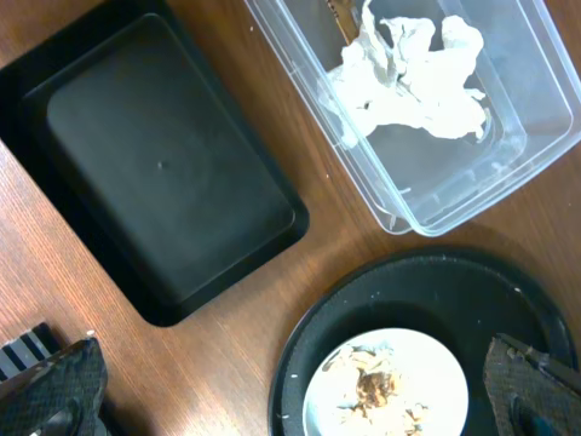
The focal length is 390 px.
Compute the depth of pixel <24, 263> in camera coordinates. about 39.5 centimeters
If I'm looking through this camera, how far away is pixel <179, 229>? about 40.5 centimeters
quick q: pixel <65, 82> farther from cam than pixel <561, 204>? no
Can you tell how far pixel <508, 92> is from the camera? about 40.5 centimeters
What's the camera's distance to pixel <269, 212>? about 41.2 centimeters
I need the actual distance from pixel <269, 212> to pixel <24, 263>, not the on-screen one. about 24.9 centimeters
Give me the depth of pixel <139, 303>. about 39.0 centimeters
